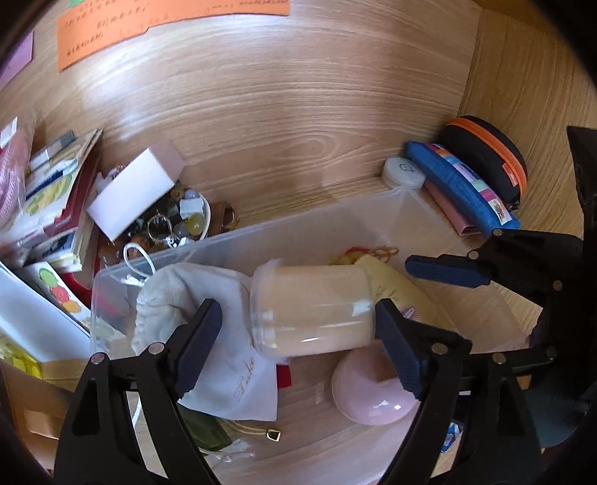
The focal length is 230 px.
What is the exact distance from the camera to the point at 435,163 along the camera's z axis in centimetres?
25.8

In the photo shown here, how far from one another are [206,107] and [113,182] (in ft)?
0.342

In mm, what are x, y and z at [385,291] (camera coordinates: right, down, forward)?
(67, 38, 165)

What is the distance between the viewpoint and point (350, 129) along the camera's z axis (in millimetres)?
249

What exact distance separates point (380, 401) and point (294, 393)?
66 mm

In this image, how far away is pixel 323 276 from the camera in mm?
134

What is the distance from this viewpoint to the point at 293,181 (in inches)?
10.57

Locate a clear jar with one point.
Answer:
(312, 310)

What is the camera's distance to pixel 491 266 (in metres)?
0.099

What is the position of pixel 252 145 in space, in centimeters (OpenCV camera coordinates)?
(-4.7, -9.8, 21.5)

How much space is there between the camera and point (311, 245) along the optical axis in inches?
6.96

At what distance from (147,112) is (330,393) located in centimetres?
27.1

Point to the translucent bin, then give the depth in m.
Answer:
[392, 213], 0.190 m

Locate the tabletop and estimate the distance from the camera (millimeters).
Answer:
(299,112), 208 millimeters

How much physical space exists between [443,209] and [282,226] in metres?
0.256

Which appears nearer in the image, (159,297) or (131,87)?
(159,297)

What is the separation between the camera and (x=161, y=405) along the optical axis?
0.145 feet

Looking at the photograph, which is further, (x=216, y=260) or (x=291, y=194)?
(x=291, y=194)

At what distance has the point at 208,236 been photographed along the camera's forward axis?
7.17 inches

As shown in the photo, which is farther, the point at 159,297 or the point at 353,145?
the point at 353,145
